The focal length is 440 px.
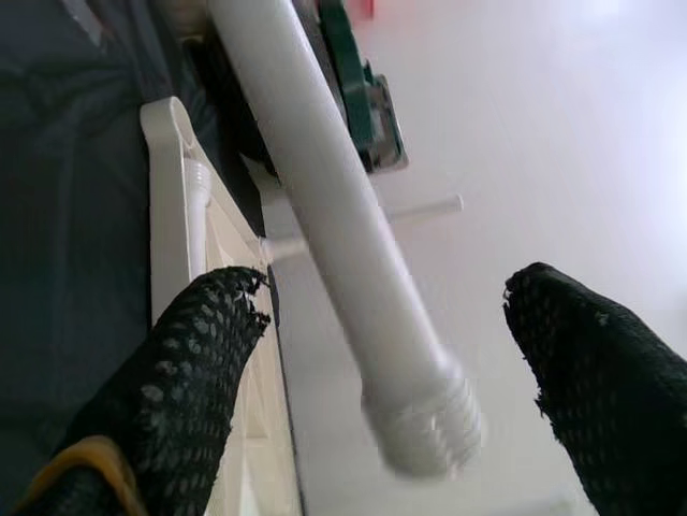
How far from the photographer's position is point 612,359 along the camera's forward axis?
2.64 inches

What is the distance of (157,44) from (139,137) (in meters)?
0.18

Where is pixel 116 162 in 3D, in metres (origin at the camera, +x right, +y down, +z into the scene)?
(-0.194, -0.076, 0.371)

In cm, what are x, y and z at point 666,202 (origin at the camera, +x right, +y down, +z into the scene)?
(65.7, -10.2, 89.6)

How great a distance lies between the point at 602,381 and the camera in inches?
2.69

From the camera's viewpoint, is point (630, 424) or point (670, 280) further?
point (670, 280)

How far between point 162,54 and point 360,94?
37.6cm

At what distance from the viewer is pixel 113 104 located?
38.4 centimetres

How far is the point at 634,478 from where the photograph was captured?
0.207ft

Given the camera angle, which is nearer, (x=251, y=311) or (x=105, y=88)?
(x=251, y=311)

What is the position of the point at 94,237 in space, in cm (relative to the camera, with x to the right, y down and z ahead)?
(-17.9, -1.1, 31.3)

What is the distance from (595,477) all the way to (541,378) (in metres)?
0.02

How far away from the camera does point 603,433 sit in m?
0.07

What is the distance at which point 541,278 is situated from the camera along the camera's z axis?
9.2 centimetres

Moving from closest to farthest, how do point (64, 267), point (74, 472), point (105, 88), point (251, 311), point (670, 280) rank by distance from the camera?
1. point (74, 472)
2. point (251, 311)
3. point (64, 267)
4. point (105, 88)
5. point (670, 280)

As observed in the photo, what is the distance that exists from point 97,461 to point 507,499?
931mm

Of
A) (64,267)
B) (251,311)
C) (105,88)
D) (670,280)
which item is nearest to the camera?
(251,311)

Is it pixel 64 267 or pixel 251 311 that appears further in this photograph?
pixel 64 267

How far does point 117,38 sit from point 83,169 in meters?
0.18

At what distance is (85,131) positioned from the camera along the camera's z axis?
32.9 centimetres

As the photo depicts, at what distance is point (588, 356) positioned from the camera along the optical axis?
2.84 inches

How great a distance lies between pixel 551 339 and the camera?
0.08 meters

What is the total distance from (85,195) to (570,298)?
1.075 feet
